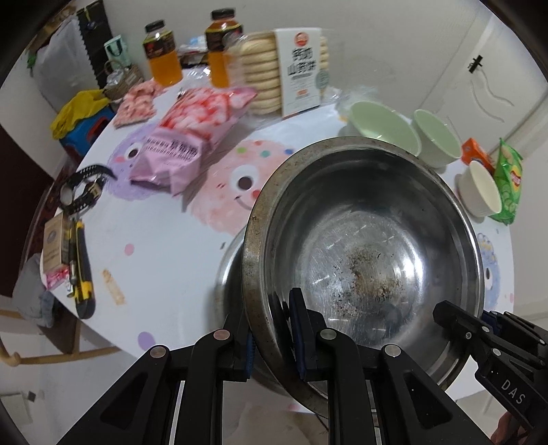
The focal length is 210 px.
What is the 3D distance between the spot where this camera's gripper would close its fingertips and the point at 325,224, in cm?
6.3

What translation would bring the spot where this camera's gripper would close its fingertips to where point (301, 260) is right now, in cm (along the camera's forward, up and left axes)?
(1.3, 2.1, -1.8)

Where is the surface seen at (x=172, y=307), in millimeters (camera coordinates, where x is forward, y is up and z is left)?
(205, -73, 113)

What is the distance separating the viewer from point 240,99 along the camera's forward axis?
0.21 meters

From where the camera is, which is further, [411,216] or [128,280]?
[128,280]

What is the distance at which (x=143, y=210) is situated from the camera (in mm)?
236

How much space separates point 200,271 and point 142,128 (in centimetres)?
28.7

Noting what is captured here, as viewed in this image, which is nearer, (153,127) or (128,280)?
(128,280)

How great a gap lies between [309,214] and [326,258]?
0.03m

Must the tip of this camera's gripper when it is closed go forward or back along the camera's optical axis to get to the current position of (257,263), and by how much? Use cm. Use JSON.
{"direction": "back", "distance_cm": 3.8}

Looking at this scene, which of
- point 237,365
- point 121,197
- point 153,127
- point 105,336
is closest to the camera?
point 237,365

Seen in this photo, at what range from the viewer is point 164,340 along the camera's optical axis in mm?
193

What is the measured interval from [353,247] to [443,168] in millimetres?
346

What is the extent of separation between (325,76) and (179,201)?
306 millimetres

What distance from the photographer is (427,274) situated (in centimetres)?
14.8

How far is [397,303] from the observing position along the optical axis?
14.5 cm

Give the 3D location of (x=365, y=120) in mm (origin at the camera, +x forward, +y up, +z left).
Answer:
(275, 193, -143)

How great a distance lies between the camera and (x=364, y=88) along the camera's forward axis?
0.24 meters

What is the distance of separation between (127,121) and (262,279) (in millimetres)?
400

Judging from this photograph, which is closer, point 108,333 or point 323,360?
point 323,360

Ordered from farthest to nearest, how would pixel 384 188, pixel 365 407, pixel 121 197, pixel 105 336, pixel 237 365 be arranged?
1. pixel 121 197
2. pixel 105 336
3. pixel 384 188
4. pixel 237 365
5. pixel 365 407

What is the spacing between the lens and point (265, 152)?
10.71 inches

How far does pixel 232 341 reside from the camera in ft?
0.24

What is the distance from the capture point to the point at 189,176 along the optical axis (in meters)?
0.21

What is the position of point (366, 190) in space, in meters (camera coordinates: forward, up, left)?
(0.151, 0.040, -0.071)

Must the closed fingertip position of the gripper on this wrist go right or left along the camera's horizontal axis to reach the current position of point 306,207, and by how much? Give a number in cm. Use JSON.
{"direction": "right", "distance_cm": 2.1}

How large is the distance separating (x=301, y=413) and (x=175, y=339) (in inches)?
6.51
